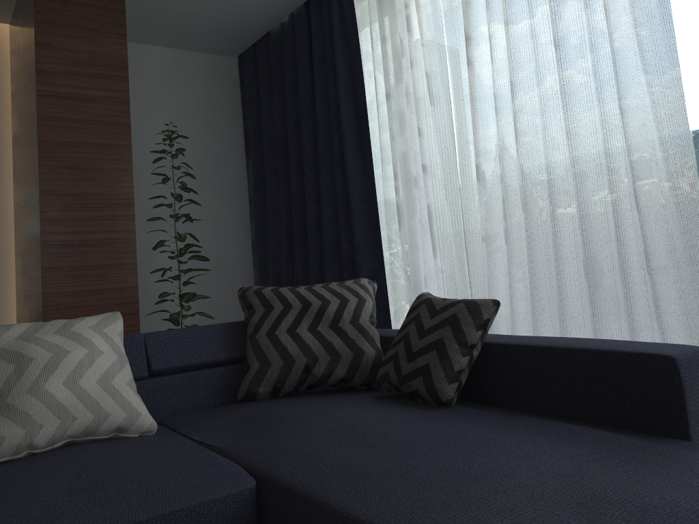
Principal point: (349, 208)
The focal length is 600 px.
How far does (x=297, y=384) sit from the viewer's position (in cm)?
227

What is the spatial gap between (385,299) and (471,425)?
1.77 metres

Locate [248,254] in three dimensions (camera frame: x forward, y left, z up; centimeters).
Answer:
(469, 78, -36)

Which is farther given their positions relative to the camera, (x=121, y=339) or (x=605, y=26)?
(x=605, y=26)

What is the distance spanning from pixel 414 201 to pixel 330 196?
686 mm

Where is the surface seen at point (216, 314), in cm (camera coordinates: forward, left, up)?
(447, 99, -79)

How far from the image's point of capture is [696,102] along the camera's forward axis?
2.16 m

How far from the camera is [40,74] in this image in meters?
3.03

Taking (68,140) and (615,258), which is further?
(68,140)

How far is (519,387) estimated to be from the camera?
6.15 ft

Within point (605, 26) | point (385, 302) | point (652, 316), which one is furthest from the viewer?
point (385, 302)

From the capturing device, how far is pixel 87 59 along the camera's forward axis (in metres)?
3.17

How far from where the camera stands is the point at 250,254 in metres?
4.69

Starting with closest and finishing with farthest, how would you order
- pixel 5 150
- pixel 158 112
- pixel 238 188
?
pixel 5 150 → pixel 158 112 → pixel 238 188

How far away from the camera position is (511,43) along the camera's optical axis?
2.66 metres

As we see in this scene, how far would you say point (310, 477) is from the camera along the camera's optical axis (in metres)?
1.38

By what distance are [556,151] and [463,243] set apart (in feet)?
2.19

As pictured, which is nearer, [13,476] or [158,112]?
[13,476]

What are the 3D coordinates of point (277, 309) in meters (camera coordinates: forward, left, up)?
(2.40, 0.29, -0.40)

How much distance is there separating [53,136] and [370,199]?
170 centimetres

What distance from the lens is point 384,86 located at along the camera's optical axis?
3500 millimetres

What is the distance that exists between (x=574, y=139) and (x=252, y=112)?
2.80m

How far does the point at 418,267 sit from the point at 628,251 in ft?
3.98
